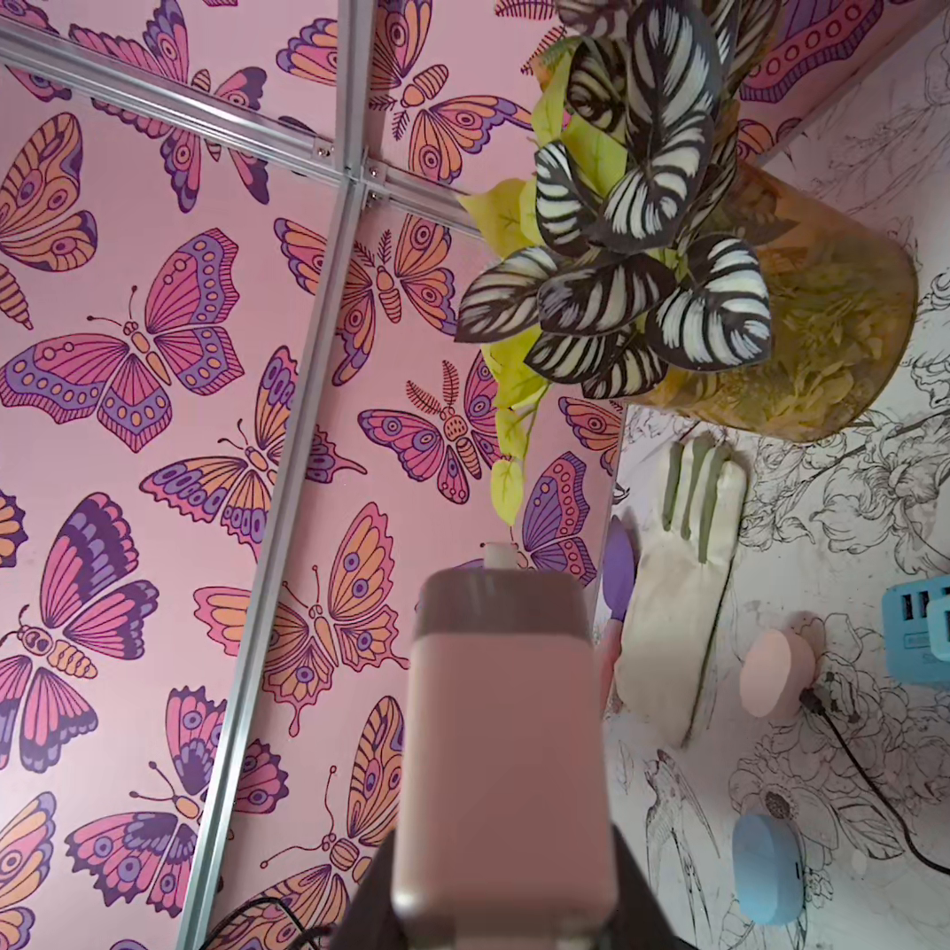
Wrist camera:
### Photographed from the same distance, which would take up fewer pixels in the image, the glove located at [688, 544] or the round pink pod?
The round pink pod.

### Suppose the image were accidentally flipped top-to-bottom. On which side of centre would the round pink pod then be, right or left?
Right.

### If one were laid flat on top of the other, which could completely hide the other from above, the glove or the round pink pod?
The glove.

